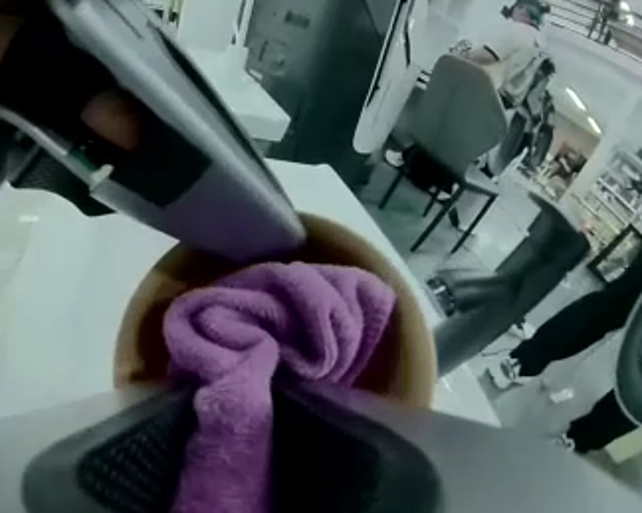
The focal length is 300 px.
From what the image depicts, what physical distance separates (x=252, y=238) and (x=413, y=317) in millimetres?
59

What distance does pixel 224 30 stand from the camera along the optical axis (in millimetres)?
972

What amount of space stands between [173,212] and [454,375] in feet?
0.965

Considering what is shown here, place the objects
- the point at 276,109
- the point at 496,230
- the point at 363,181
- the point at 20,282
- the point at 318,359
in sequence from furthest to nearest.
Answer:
the point at 496,230, the point at 363,181, the point at 276,109, the point at 20,282, the point at 318,359

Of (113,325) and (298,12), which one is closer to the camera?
(113,325)

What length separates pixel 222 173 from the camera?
64 millimetres

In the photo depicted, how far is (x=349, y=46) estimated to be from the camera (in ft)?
2.906

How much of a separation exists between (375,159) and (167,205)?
145.8 cm

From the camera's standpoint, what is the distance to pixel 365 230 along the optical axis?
0.392 metres

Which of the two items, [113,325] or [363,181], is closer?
[113,325]

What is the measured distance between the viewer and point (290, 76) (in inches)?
36.17

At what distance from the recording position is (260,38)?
0.926 meters

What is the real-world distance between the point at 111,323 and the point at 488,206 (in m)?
1.505

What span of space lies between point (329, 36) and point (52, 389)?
1069 mm

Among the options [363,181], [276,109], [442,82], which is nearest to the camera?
[276,109]

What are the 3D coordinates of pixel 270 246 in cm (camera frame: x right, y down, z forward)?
(-1.6, -0.3, 9.7)

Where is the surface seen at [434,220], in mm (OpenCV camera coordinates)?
(477, -142, 1259)

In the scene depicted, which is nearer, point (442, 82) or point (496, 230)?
point (442, 82)

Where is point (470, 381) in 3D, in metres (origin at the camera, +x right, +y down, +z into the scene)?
(0.146, 0.118, 0.279)

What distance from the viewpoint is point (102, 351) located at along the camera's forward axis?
16.5 cm

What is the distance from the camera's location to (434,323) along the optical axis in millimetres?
316

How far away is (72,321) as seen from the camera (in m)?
0.161

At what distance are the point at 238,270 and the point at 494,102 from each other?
44.91 inches
